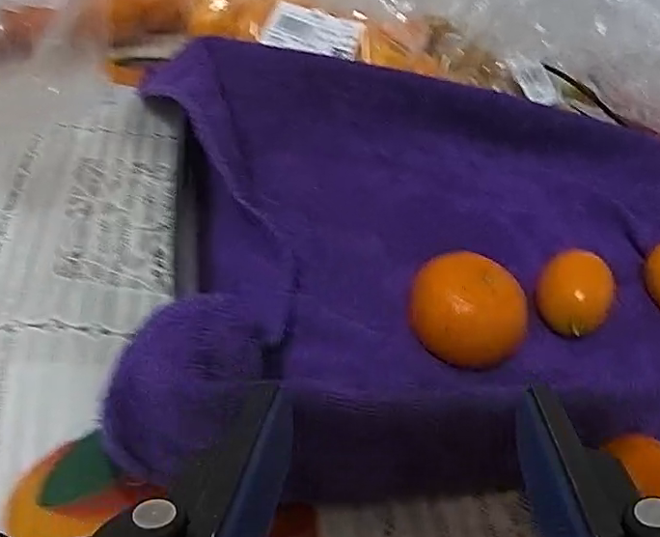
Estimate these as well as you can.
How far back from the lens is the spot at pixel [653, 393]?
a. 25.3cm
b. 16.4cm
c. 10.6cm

b

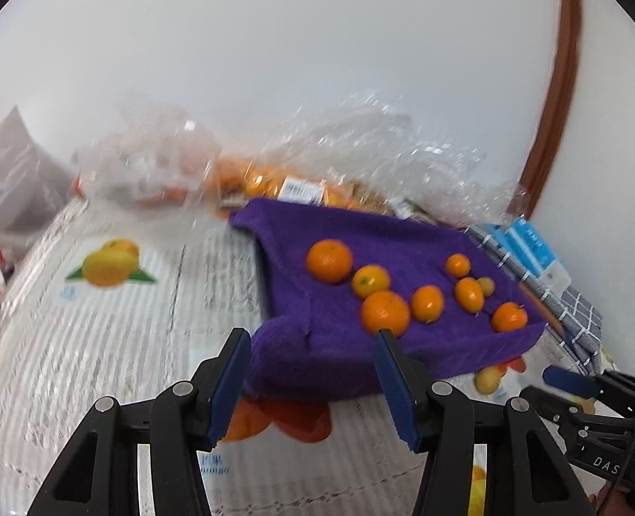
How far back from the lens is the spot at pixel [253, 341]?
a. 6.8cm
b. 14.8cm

b

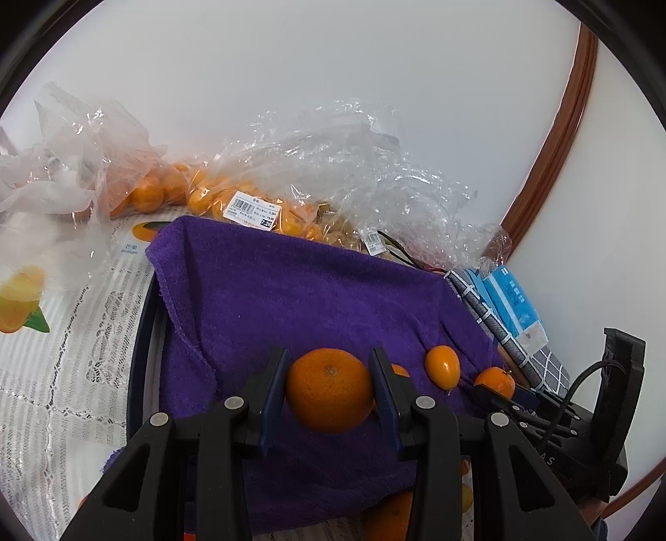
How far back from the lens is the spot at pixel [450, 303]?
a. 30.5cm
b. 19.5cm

a

